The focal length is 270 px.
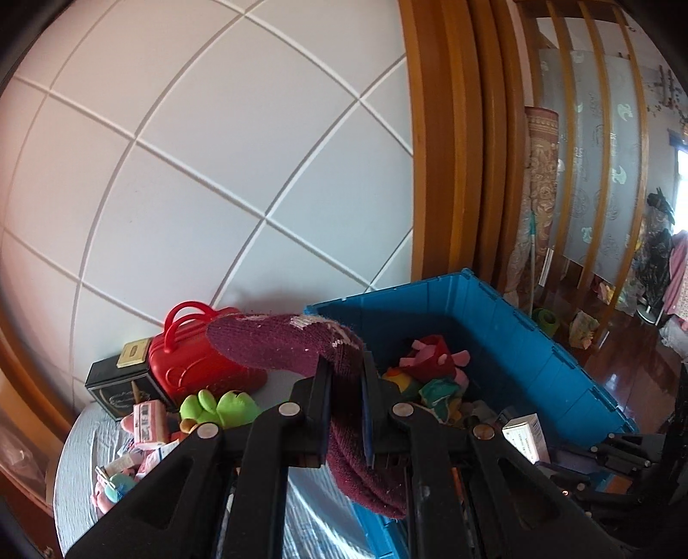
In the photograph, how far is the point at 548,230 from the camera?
0.920m

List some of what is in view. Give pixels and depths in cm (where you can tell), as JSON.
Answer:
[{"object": "red case", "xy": [198, 357], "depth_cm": 54.9}, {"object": "maroon sock", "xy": [280, 344], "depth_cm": 11.8}, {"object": "pink packet", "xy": [148, 419], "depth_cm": 44.7}, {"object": "blue bin", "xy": [538, 344], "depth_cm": 38.9}, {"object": "green plush", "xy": [224, 406], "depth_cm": 51.5}, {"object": "black tin", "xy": [116, 385]}]

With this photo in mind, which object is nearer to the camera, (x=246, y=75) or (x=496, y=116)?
(x=246, y=75)

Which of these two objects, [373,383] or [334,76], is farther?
[334,76]

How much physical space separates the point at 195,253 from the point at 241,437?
662 mm

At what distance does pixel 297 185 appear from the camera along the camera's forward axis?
2.096 feet

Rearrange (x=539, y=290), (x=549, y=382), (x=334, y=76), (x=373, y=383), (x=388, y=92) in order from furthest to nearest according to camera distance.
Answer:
(x=539, y=290), (x=388, y=92), (x=334, y=76), (x=549, y=382), (x=373, y=383)

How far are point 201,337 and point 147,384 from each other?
0.812ft

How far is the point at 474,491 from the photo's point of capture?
43 millimetres

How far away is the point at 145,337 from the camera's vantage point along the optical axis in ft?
2.062

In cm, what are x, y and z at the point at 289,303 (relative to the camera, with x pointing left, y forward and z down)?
(16.2, 78.7, 3.9)

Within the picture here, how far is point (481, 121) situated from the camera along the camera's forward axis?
573 millimetres

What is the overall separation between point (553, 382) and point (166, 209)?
2.982 feet

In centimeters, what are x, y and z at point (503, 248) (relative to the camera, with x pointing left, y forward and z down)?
(-61.3, 87.3, -15.9)

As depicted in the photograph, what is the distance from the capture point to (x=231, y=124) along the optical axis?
0.497m

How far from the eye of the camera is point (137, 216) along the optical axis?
492mm

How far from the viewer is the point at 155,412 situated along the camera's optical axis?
1.540 feet

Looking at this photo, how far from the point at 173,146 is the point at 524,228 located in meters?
1.230
